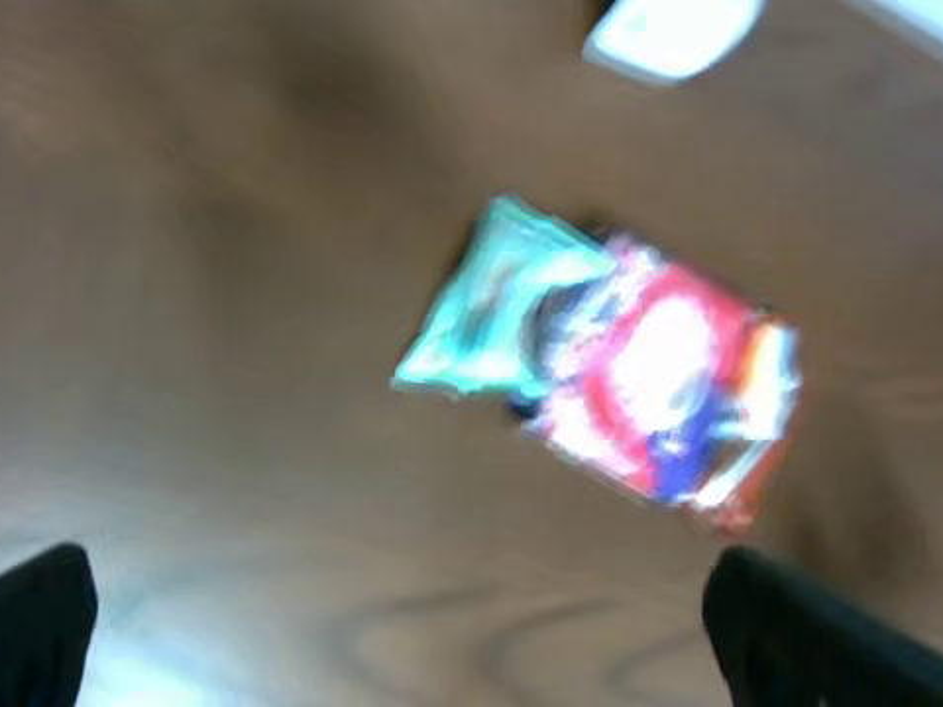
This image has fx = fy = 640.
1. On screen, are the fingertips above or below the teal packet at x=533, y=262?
below
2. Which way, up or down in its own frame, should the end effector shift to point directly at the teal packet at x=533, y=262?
down
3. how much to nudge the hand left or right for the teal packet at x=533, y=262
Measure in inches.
right 2.9 inches
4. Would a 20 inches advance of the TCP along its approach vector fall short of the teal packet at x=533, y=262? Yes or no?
no
